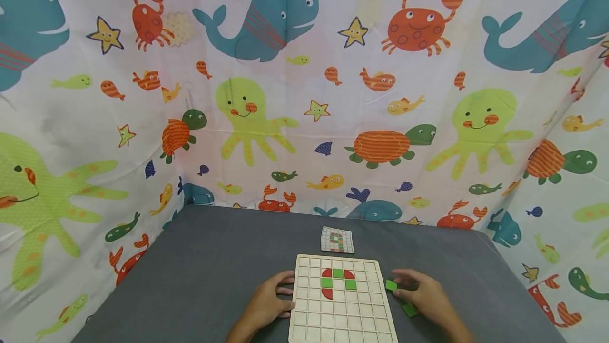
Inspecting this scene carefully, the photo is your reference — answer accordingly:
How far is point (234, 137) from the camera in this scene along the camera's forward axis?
0.664 m

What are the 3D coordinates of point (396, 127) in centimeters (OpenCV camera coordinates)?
(24.5, -12.7, 60.6)

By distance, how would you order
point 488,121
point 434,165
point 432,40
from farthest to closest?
point 434,165 > point 488,121 > point 432,40

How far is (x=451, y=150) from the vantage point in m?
0.624

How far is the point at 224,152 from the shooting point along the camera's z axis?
2.291 ft

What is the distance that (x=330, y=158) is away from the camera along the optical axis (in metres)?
0.676

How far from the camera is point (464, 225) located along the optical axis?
75.5cm

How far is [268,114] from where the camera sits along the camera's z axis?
614 millimetres

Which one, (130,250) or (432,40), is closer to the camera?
(432,40)

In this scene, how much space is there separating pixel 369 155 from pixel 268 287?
1.478 ft

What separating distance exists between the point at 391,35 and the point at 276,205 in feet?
2.008

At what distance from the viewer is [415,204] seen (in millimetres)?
736

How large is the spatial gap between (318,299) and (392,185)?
40.0 cm

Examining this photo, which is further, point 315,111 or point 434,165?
point 434,165

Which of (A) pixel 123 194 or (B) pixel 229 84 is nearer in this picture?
(A) pixel 123 194

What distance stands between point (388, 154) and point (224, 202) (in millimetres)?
568

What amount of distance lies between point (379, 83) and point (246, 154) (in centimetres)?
42.2

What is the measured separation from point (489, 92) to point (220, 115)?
26.56 inches

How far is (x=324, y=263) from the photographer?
2.046ft

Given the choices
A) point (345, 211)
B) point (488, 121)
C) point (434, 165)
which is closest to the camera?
point (488, 121)

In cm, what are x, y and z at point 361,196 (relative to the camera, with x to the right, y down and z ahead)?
(18.5, 8.7, 73.4)

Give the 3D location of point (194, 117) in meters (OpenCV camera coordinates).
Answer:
(-0.306, -0.170, 0.652)

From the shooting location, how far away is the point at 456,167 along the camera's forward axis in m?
0.653
